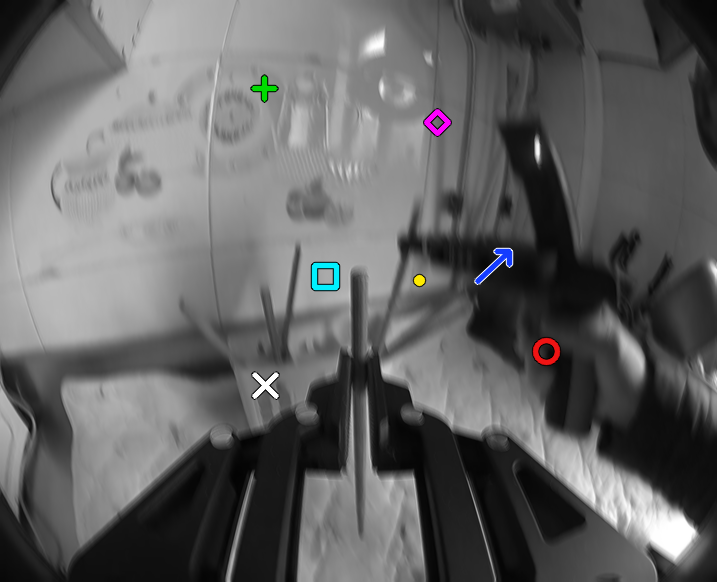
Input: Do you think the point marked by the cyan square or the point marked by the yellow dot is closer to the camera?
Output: point marked by the cyan square
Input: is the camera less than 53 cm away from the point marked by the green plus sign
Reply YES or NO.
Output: YES
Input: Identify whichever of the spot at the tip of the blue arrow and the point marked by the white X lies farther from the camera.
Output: point marked by the white X
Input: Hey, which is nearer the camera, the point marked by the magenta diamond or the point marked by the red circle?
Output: point marked by the red circle
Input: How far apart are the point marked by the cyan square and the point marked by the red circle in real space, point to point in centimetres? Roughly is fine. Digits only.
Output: 32
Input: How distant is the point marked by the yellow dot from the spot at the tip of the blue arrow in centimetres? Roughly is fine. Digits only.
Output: 38
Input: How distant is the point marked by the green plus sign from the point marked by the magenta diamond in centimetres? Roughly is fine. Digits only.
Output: 28
